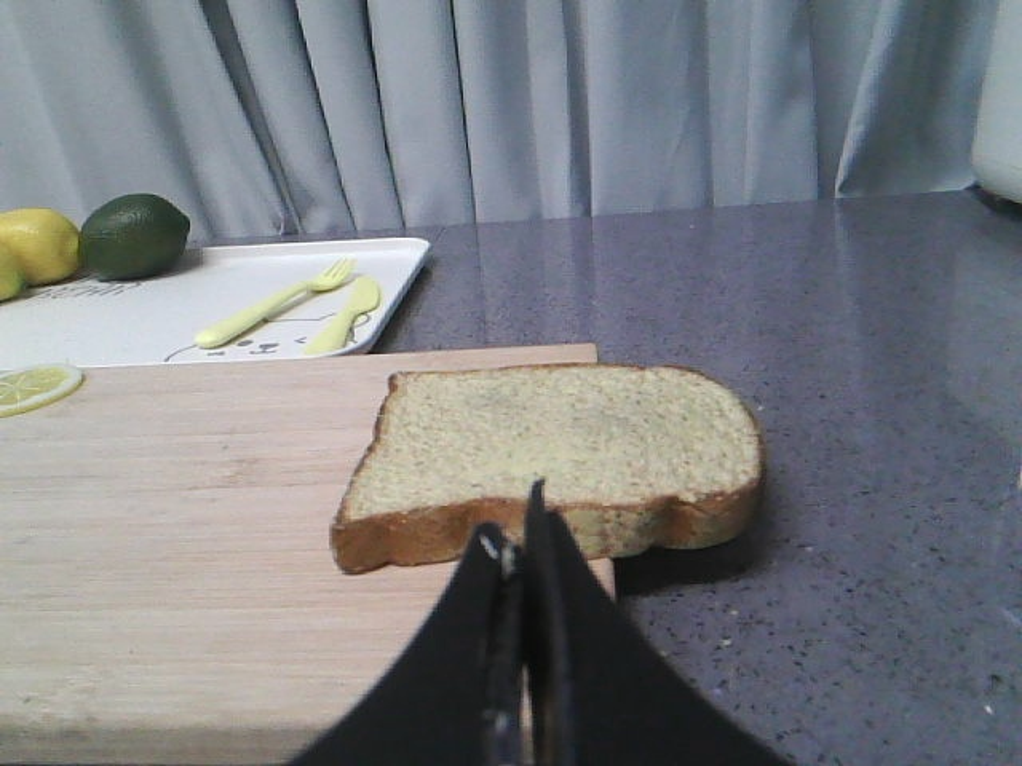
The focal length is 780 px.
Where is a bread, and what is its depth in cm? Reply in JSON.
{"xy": [559, 455], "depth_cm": 26.4}
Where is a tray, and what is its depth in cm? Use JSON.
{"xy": [98, 304], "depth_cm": 58.9}
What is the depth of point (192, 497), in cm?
29.5
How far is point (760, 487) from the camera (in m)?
0.25
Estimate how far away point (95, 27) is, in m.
0.71
